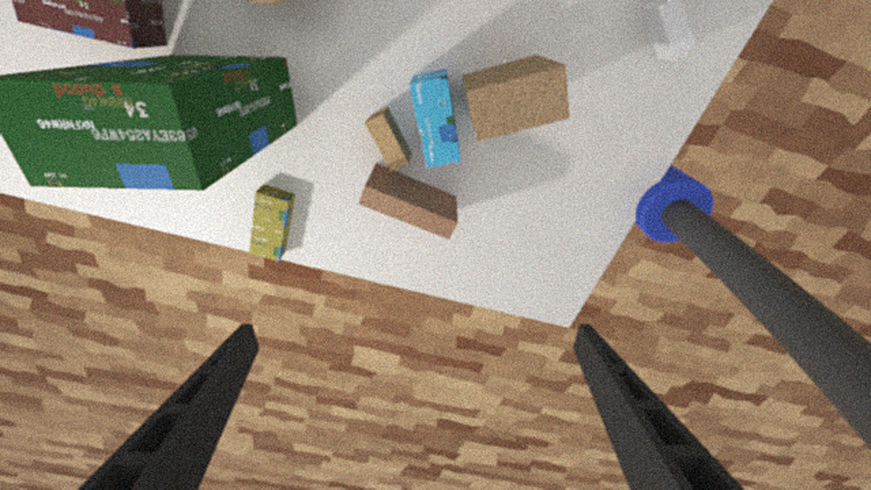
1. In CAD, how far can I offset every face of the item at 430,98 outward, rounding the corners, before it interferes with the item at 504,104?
0.016 metres
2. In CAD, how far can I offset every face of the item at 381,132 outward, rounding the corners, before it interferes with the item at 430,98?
0.022 metres
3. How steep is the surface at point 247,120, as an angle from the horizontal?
90°
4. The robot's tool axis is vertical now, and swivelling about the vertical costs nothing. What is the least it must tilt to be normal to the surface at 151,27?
90°
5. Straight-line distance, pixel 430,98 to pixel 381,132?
0.073 metres
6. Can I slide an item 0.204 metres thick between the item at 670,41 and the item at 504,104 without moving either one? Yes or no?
No
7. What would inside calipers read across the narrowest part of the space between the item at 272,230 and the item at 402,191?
0.105 metres
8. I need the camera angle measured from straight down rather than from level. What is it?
30°
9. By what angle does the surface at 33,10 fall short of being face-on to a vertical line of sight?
0°
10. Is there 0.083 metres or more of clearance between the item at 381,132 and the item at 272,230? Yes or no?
Yes
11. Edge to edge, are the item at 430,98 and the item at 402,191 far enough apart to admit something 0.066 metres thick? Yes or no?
No
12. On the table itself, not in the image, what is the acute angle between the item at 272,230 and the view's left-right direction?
71°
